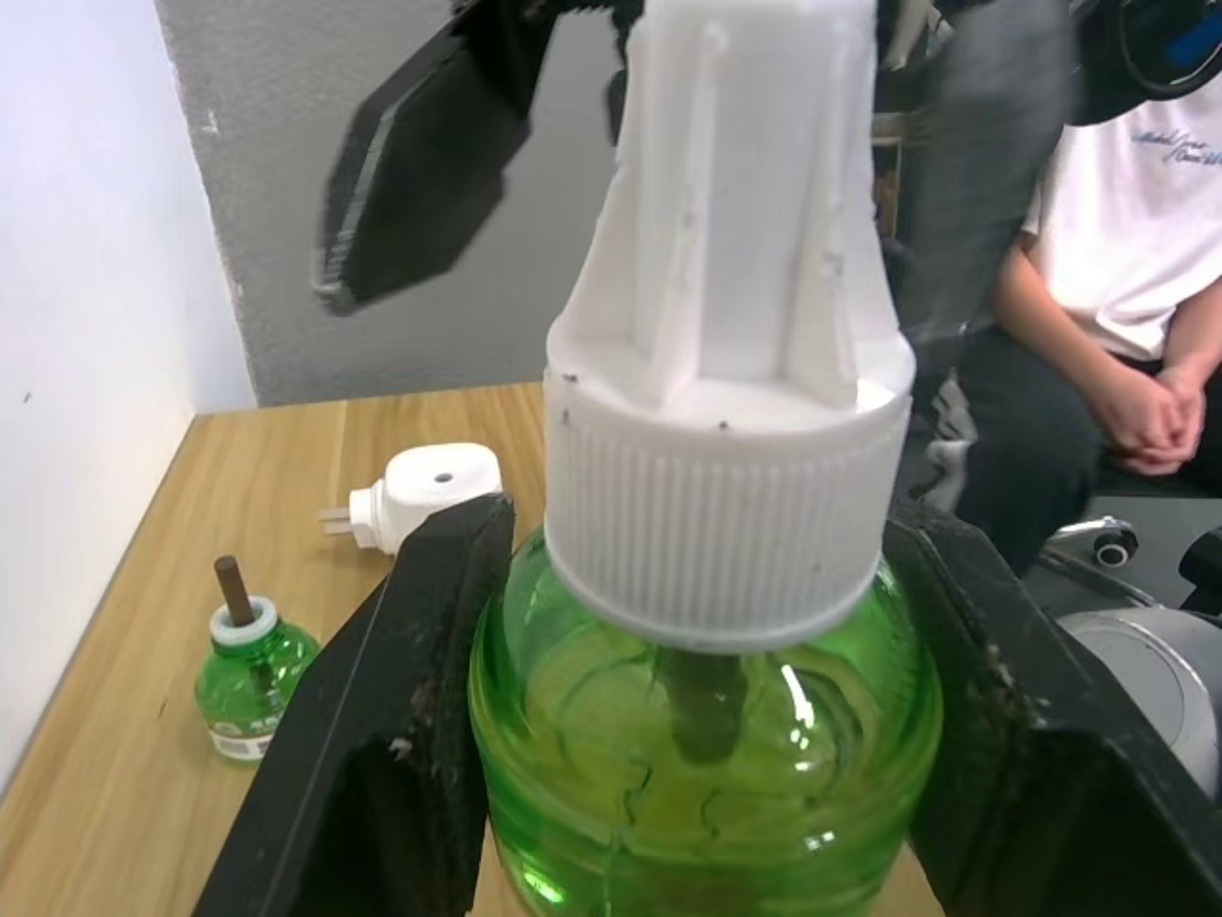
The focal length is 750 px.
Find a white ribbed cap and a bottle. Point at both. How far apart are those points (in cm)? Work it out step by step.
White ribbed cap: pixel (732, 358), depth ~ 5.6 cm
Bottle: pixel (260, 654), depth ~ 25.8 cm
Difference across the image ~ 15.0 cm
Depth difference = 25.8 - 5.6 = 20.2 cm
Straight-line distance = sqrt(difference across the image**2 + depth difference**2) = sqrt(15.0**2 + 20.2**2) = 25.2 cm
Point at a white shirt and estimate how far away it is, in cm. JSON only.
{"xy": [1127, 211], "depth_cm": 91.4}
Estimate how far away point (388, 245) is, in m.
0.105
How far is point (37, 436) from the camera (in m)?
0.302
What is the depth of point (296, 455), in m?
0.457
